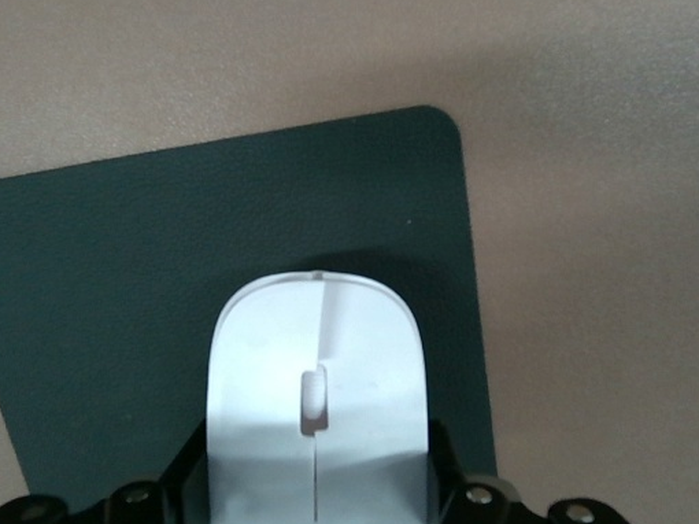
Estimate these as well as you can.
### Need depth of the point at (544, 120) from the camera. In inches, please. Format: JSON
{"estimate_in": 6.1}

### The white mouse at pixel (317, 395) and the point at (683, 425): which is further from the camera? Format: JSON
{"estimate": "point at (683, 425)"}

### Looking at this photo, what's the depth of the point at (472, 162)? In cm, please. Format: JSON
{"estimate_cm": 15.7}

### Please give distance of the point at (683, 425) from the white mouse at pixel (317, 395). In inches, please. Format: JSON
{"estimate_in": 5.1}

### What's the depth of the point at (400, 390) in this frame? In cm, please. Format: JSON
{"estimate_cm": 13.2}

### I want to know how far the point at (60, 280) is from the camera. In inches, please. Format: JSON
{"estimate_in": 6.6}

